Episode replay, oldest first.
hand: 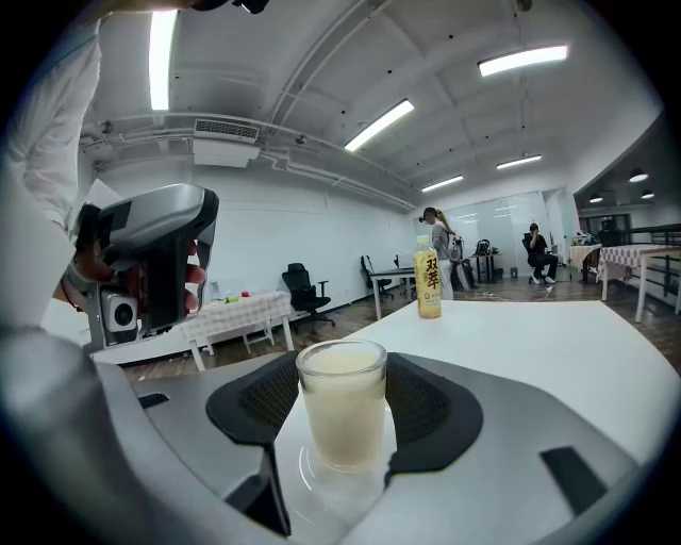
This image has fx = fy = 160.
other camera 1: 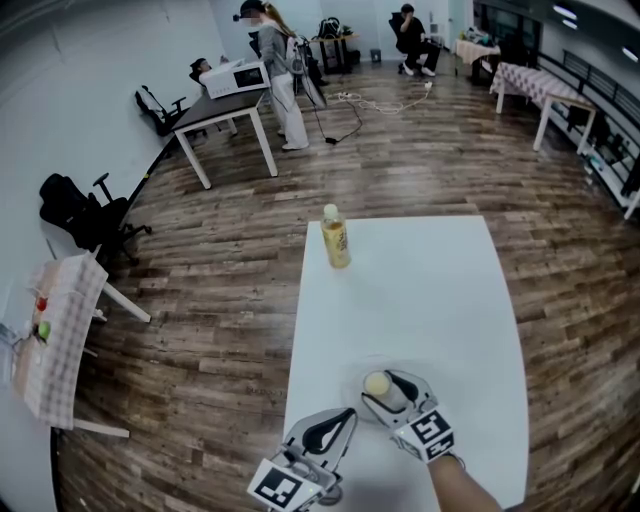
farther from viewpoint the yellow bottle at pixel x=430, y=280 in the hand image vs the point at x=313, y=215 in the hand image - The point at x=313, y=215 in the hand image
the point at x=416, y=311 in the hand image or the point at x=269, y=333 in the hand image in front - The point at x=416, y=311 in the hand image
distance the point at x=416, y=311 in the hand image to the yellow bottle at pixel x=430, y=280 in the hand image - 0.4 ft
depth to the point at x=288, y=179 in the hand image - 9.6 ft
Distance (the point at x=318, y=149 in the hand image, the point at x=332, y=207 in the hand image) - 4.3 ft
